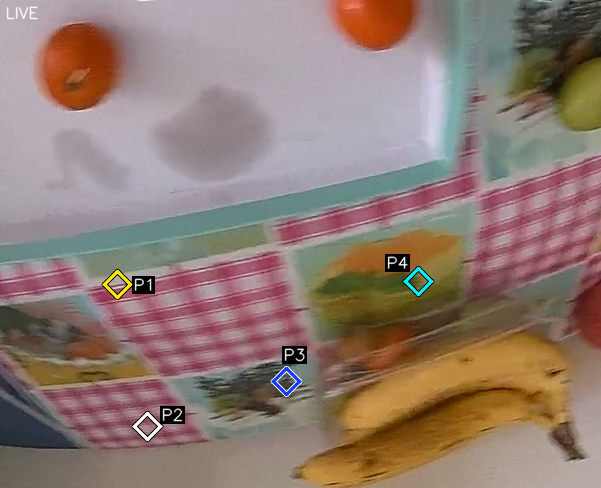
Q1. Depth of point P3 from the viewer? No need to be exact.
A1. Looks like 36 cm.

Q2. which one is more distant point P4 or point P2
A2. Point P2 is more distant.

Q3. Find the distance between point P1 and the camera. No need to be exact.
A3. I'd estimate 25 cm.

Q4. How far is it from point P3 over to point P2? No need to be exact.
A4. Close to 14 cm.

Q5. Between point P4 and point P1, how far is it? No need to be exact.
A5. I'd say 18 cm.

